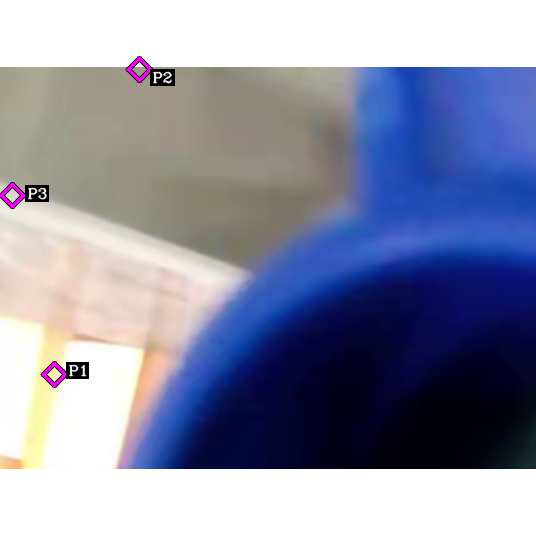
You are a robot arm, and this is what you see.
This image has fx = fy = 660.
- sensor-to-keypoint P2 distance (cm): 13.1
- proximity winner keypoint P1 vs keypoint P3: keypoint P3
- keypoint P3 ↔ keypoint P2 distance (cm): 3.1
